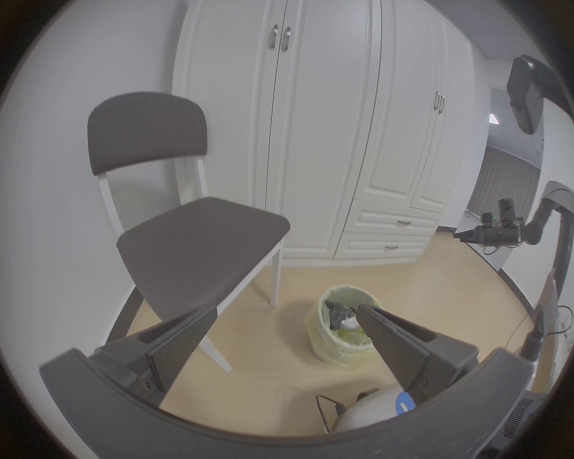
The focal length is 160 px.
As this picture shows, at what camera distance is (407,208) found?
2.424 ft

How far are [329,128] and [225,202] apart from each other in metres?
0.481

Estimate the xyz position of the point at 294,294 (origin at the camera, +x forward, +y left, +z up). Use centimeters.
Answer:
(73.7, -4.0, -32.1)

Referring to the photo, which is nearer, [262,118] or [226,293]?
[226,293]

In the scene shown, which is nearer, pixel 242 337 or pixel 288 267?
pixel 242 337

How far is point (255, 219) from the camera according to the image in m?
0.436

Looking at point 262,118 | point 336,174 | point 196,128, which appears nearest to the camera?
point 196,128

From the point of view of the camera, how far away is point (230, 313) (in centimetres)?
60.4

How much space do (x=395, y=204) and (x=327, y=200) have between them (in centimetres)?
39.8

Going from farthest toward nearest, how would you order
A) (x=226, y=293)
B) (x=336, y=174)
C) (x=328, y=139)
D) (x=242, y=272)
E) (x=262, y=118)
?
(x=336, y=174), (x=328, y=139), (x=262, y=118), (x=242, y=272), (x=226, y=293)

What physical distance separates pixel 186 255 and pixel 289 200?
483 mm

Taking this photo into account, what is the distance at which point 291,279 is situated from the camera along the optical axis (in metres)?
0.820

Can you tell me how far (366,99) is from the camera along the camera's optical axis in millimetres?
454

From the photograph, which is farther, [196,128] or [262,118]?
[262,118]

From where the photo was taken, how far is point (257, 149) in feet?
1.785

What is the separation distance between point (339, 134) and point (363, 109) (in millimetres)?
151

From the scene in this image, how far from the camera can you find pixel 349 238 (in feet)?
2.656

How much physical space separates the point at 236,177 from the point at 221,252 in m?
0.397

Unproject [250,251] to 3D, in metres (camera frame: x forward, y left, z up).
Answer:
(0.318, 0.075, -0.045)

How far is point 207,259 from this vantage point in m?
0.278

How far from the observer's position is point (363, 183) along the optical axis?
0.650 m

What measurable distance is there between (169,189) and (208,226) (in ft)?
2.169

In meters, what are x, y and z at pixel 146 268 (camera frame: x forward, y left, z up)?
(0.228, 0.267, -0.074)
